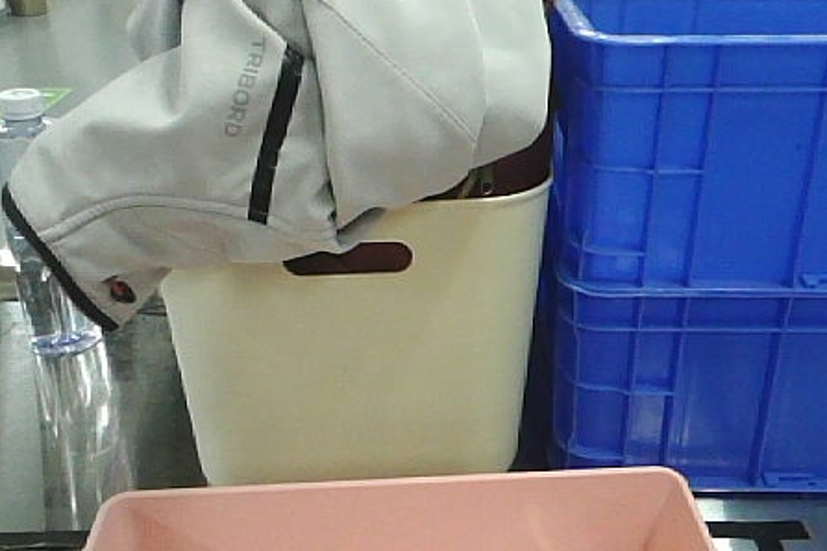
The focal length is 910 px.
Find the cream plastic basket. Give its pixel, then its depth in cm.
(428, 367), 58.6 cm
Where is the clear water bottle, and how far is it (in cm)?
(21, 121), 74.2 cm
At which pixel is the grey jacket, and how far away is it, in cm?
(328, 39), 41.1 cm
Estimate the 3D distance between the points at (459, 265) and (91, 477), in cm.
33.7
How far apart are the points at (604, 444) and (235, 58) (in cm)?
37.1
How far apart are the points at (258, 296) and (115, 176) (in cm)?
13.7
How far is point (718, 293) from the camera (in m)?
0.574
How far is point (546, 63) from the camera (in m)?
0.479
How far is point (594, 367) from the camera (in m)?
0.611
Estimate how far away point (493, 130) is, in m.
0.464
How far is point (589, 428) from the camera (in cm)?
63.3
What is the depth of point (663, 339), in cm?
59.5
